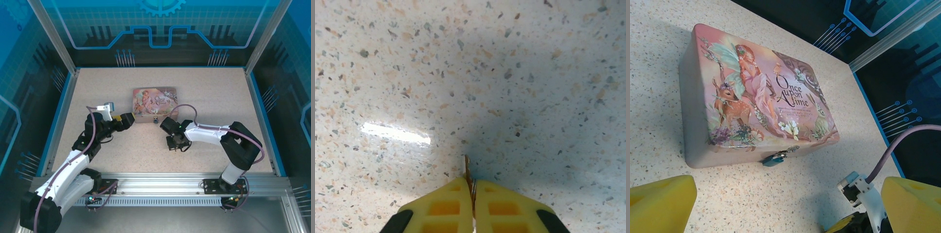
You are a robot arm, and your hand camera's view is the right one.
Straight-line range from the fingertips to the pink fairy-tale tin at column 751, row 92: 18 cm.
